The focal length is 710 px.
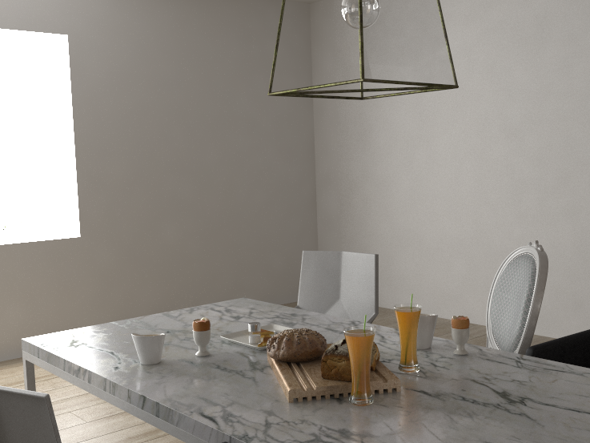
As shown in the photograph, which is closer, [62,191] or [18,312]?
[18,312]

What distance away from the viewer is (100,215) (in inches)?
183

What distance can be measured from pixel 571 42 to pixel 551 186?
832 millimetres

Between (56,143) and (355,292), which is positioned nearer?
(355,292)

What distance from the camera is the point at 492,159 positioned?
14.7ft

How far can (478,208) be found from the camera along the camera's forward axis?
4604 millimetres

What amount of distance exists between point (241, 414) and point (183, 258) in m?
3.60

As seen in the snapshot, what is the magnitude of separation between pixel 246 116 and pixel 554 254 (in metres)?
2.43

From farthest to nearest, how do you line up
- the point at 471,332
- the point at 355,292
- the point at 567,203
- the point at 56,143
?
the point at 56,143
the point at 471,332
the point at 567,203
the point at 355,292

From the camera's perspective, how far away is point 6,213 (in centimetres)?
466

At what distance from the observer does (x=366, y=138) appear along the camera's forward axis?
533 centimetres

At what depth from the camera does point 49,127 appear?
481cm

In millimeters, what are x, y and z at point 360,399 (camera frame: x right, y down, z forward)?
(142, 383, 1523)

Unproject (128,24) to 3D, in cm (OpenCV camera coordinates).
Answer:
(-109, -129, 470)

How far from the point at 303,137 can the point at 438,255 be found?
1.53 metres

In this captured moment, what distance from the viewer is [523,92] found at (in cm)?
428

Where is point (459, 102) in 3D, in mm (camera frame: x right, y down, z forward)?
(1083, -787, 4651)

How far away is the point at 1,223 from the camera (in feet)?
15.2

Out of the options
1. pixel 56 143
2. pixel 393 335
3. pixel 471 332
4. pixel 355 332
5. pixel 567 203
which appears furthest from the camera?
pixel 56 143

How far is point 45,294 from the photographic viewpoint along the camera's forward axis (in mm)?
4426

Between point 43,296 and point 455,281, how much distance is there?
266 cm

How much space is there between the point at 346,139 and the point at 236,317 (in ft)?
10.6

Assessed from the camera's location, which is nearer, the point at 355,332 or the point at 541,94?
the point at 355,332
